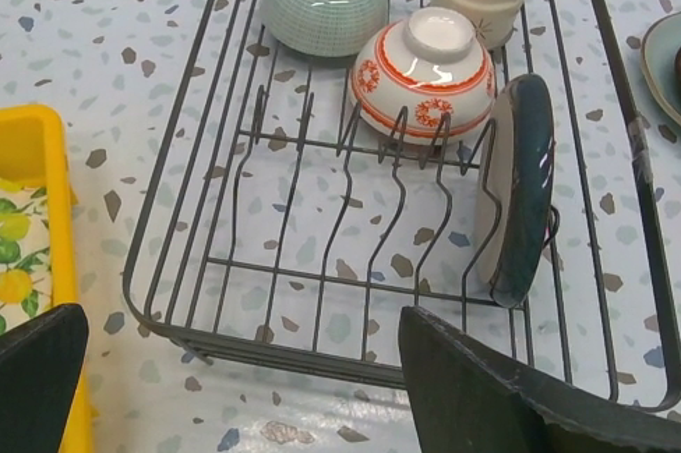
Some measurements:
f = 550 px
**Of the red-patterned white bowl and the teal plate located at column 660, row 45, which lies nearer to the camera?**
the red-patterned white bowl

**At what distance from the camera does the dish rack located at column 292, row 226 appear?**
roughly 0.392 m

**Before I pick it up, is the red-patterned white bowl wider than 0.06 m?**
yes

